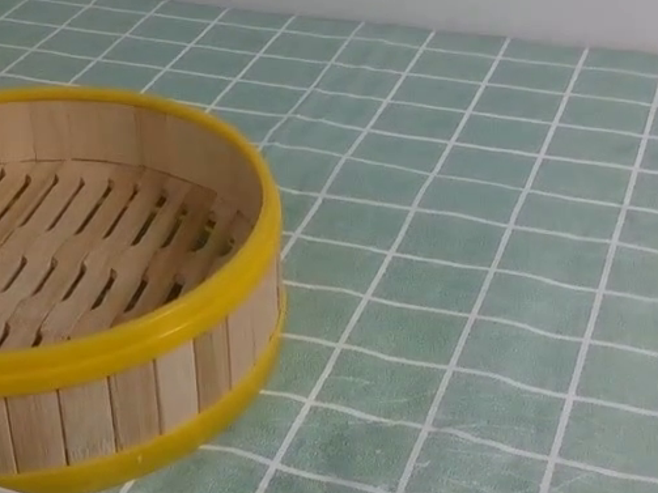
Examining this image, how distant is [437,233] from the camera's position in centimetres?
60.0

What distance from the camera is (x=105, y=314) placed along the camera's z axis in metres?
0.48

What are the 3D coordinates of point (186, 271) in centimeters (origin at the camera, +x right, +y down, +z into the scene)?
(-6.1, 1.0, 50.5)

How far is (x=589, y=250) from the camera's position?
586mm

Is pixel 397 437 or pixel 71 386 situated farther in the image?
pixel 397 437

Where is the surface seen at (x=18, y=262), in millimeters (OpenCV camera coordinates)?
(-138, 7, 518)

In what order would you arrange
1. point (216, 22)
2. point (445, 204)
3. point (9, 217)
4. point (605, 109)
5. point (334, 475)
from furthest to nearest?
point (216, 22) → point (605, 109) → point (445, 204) → point (9, 217) → point (334, 475)

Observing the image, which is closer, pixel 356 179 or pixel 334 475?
pixel 334 475

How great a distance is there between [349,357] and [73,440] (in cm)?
13.7

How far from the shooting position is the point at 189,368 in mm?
437

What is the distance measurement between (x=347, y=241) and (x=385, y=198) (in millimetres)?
47

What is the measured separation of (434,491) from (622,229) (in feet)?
0.71

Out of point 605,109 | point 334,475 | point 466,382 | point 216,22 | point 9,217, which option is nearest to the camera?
point 334,475

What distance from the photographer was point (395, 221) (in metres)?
0.61

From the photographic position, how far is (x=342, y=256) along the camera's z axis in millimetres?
580

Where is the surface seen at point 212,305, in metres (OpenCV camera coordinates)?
(-0.043, 0.022, 0.435)

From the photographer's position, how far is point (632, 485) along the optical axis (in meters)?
0.45

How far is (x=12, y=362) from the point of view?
39.8 centimetres

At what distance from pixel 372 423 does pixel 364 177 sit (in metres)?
0.20

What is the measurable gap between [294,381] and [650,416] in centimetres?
14.1

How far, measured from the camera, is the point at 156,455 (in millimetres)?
445

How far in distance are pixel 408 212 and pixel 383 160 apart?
0.195 feet

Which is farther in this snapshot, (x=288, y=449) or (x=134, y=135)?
(x=134, y=135)
